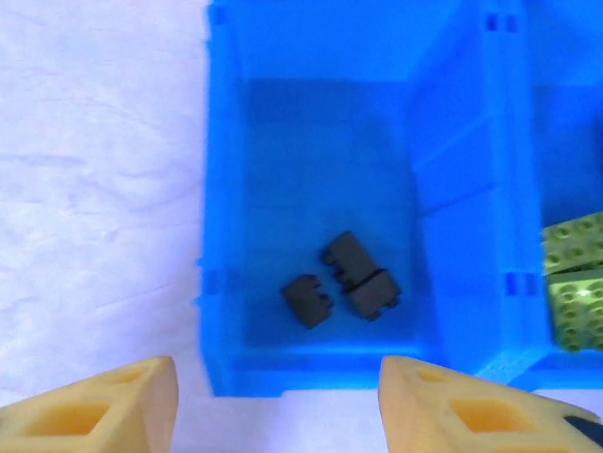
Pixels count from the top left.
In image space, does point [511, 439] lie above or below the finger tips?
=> below
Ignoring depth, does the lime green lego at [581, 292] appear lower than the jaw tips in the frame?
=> no
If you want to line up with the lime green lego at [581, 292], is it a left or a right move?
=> right
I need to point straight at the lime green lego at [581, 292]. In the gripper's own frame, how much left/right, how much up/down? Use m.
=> 0.195 meters right, 0.077 meters down
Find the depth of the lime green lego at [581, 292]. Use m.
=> 0.255 meters
